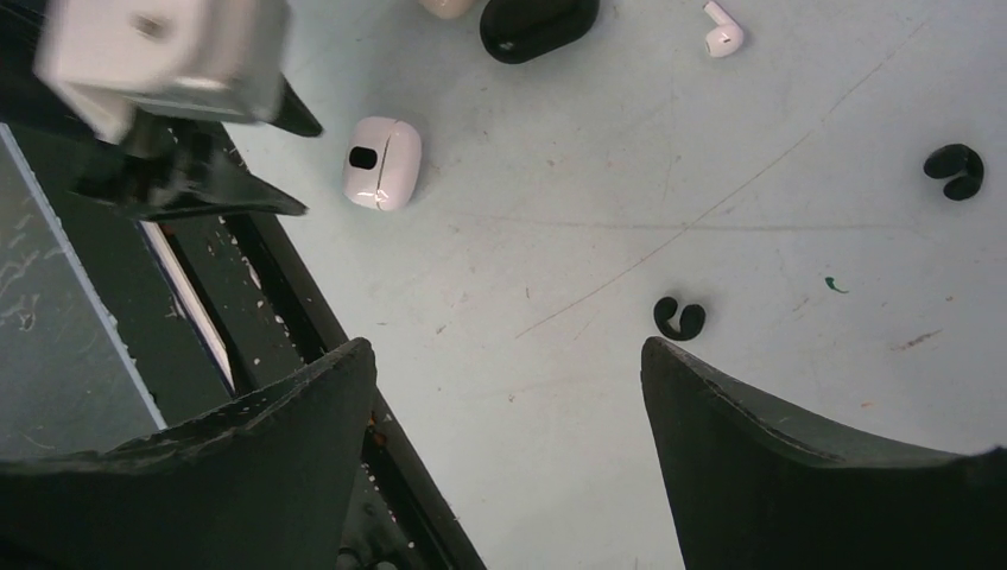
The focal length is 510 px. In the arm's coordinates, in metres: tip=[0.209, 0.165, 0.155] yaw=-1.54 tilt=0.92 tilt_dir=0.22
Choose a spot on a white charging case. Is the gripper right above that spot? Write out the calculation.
White charging case: at (386, 145)
Going straight down, the gripper lands at: (570, 319)
Offset right in the image ~ -0.102 m
Offset up in the image ~ 0.101 m
Image right, in the arm's axes = (cos(yaw), sin(yaw)) = (cos(-1.54), sin(-1.54)) = (0.031, -1.000)
Image up, in the arm's axes = (-sin(yaw), cos(yaw)) = (1.000, 0.031)
Move = offset right * image right + offset up * image up = -0.102 * (0.031, -1.000) + 0.101 * (1.000, 0.031) = (0.098, 0.105) m
New position = tip + move = (0.209, 0.165) + (0.098, 0.105) = (0.307, 0.270) m
Length of the move = sqrt(0.098**2 + 0.105**2) = 0.144 m
Lined up (within 0.02 m)? 0.144 >= 0.02, so no
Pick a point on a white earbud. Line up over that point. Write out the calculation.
White earbud: at (724, 38)
Going straight down, the gripper lands at: (570, 319)
Offset right in the image ~ 0.083 m
Offset up in the image ~ 0.147 m
Image right, in the arm's axes = (cos(yaw), sin(yaw)) = (cos(-1.54), sin(-1.54)) = (0.031, -1.000)
Image up, in the arm's axes = (-sin(yaw), cos(yaw)) = (1.000, 0.031)
Move = offset right * image right + offset up * image up = 0.083 * (0.031, -1.000) + 0.147 * (1.000, 0.031) = (0.150, -0.078) m
New position = tip + move = (0.209, 0.165) + (0.150, -0.078) = (0.359, 0.087) m
Length of the move = sqrt(0.150**2 + (-0.078)**2) = 0.169 m
Already lined up (within 0.02 m)? 0.169 >= 0.02, so no
